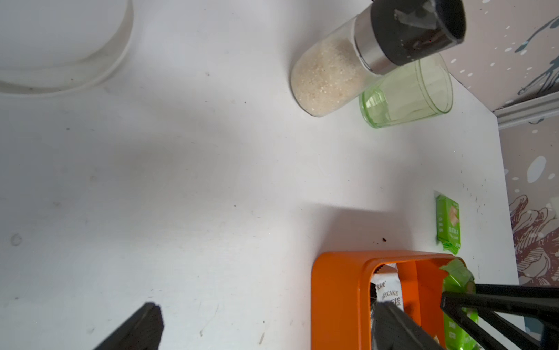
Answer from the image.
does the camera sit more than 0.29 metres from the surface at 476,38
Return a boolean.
True
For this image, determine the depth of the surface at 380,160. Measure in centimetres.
31 centimetres or so.
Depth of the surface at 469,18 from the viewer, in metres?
0.44 metres or so.
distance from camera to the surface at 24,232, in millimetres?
About 117 millimetres.
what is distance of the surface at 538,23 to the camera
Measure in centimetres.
Depth: 47 centimetres.
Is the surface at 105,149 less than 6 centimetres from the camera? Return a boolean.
False
